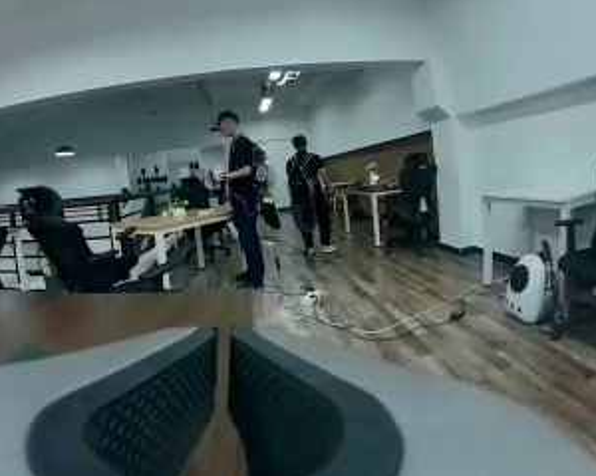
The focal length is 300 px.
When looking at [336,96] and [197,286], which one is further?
[336,96]

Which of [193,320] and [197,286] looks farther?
[197,286]

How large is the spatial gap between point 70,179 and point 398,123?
194.49 inches

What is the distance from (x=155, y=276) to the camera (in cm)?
128.7

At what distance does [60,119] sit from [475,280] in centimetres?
566.5

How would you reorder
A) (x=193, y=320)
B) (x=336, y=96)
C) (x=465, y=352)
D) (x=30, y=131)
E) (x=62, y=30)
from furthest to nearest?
(x=336, y=96) → (x=30, y=131) → (x=62, y=30) → (x=465, y=352) → (x=193, y=320)

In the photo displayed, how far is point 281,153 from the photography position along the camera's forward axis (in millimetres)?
5180

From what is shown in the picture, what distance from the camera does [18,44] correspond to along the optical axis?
6.006 feet

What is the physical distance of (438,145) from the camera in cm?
314.5

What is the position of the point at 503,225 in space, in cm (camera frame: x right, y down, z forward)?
(190.5, -5.6, 265.1)

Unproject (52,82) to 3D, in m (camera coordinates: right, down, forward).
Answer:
(-2.376, -1.479, 2.043)

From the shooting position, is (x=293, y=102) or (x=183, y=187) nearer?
(x=183, y=187)

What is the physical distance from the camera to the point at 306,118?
5.066 m

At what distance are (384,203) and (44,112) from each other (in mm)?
5308

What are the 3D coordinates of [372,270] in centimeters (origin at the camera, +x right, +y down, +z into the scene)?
(74.7, 33.3, 310.8)

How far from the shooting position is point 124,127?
388.0cm

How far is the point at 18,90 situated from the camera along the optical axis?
196.2cm

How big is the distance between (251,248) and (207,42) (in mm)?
1994

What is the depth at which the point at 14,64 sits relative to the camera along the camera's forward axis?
6.161ft

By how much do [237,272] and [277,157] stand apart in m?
2.676

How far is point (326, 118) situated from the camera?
5.168 m

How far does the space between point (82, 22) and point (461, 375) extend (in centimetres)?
404.9

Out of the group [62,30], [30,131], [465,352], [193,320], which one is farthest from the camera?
[30,131]
